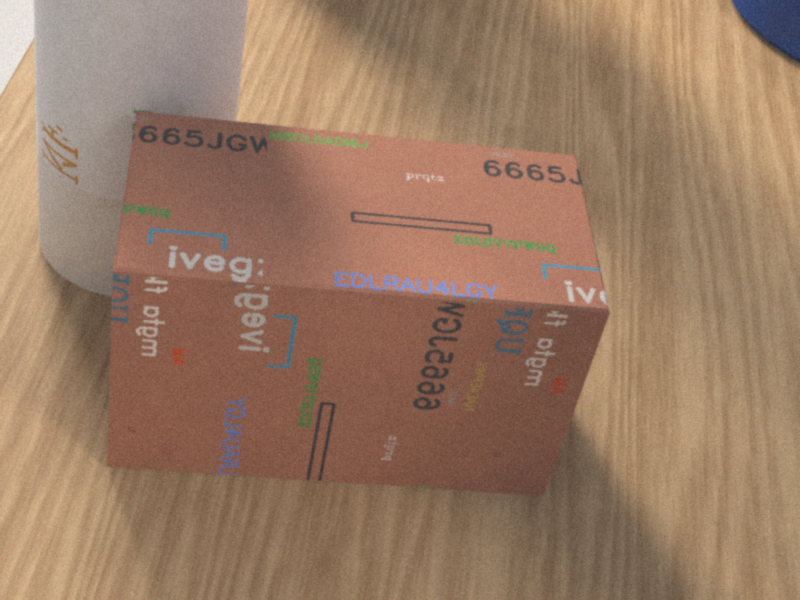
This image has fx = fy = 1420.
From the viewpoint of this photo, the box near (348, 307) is 0.36 m away.
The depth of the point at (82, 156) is 0.41 m.
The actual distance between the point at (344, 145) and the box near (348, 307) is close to 0.06 m.
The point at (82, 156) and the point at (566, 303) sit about 0.15 m from each other.
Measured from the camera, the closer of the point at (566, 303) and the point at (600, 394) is the point at (566, 303).
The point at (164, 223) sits 0.36 m from the camera.
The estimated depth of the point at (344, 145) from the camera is 0.39 m.
